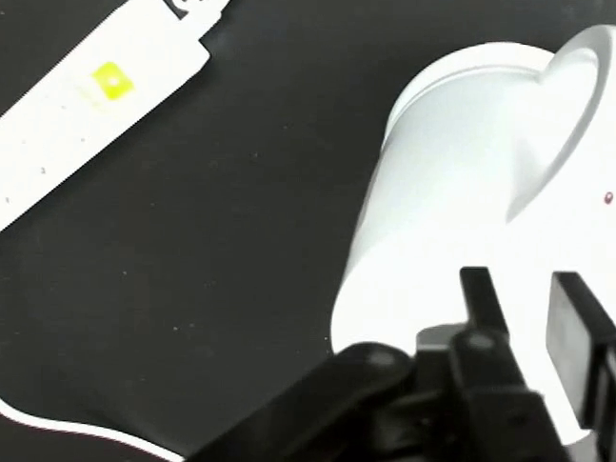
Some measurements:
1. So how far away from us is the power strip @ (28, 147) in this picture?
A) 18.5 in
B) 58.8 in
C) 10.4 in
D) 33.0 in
A) 18.5 in
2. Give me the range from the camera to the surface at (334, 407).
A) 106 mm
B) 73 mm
A) 106 mm
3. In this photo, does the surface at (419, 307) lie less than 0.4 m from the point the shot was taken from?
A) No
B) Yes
B) Yes
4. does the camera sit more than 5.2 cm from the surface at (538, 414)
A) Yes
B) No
A) Yes
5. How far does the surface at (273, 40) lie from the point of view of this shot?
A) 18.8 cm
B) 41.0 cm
B) 41.0 cm
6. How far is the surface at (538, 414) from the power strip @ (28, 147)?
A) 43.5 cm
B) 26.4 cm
A) 43.5 cm
